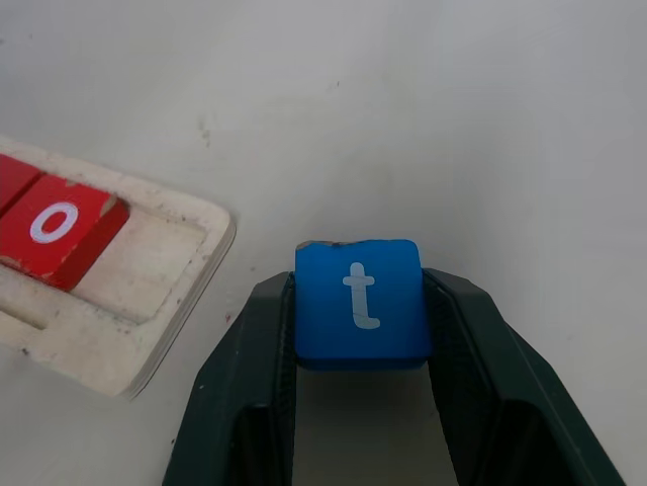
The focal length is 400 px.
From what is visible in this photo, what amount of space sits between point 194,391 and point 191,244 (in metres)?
0.064

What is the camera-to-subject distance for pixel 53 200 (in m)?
0.124

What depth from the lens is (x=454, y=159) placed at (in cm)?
13.0

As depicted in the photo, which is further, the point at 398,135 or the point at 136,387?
the point at 398,135

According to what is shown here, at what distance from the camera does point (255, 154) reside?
138mm

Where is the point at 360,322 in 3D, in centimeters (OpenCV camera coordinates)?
(0.9, 1.7, 8.7)

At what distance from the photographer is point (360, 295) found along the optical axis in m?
0.091

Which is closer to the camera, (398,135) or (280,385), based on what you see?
(280,385)

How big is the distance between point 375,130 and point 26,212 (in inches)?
4.56

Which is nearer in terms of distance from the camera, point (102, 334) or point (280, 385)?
point (280, 385)

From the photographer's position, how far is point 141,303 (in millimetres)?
111

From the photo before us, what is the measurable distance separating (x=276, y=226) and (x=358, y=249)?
3.4 centimetres

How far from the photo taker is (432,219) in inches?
4.69

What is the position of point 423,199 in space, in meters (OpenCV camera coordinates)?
(0.032, -0.013, 0.123)

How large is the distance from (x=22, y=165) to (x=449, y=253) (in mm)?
143

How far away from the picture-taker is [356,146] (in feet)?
0.448

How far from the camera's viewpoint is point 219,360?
6.6 cm

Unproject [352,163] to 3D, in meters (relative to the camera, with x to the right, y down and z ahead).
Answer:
(0.011, -0.026, 0.133)

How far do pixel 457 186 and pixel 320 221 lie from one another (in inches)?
1.73

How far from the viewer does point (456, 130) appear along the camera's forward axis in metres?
0.136

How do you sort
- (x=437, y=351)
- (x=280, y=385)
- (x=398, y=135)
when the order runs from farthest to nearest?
(x=398, y=135) → (x=437, y=351) → (x=280, y=385)

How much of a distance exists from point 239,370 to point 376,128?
10.3cm

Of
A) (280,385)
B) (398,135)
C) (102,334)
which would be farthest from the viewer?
(398,135)
